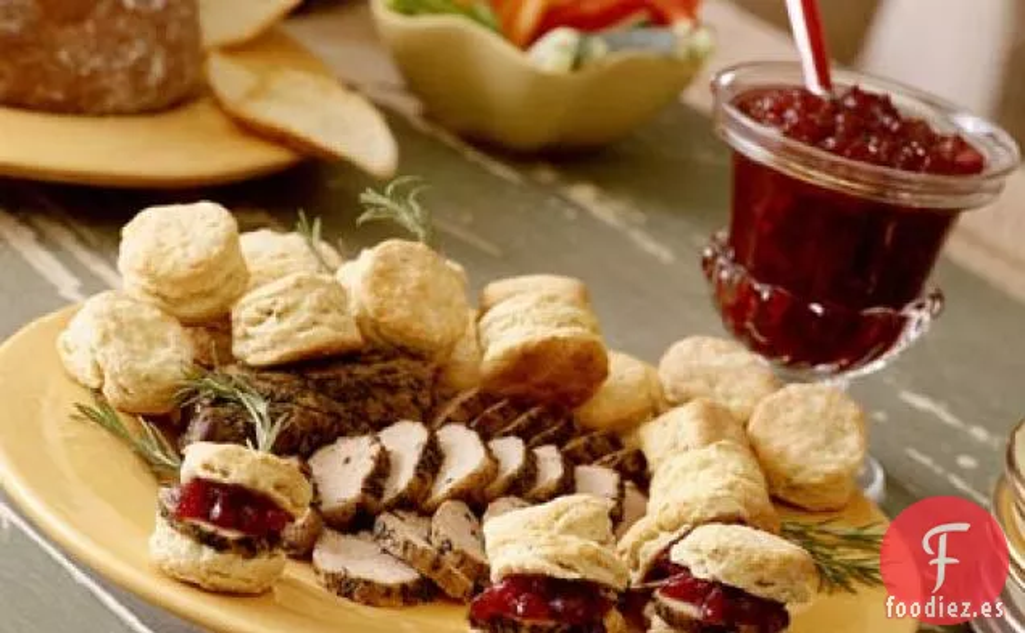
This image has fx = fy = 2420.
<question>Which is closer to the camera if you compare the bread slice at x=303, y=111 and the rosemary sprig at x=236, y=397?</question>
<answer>The rosemary sprig</answer>
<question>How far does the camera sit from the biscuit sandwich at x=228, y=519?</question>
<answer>0.742 m</answer>
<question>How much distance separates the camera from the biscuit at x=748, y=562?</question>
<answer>0.751 m</answer>
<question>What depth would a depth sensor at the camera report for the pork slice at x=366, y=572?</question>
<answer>0.768 m</answer>
